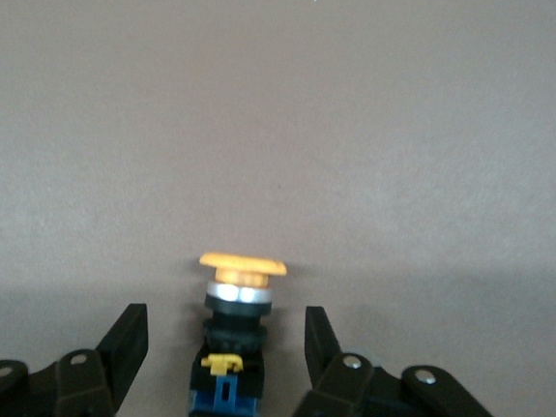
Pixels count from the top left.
### In a straight line, how far is the button seen at <232, 346> from the fingertips? Reply in plain English.
Distance from the fingertips to the button seen at <232, 346>: 0.014 m.

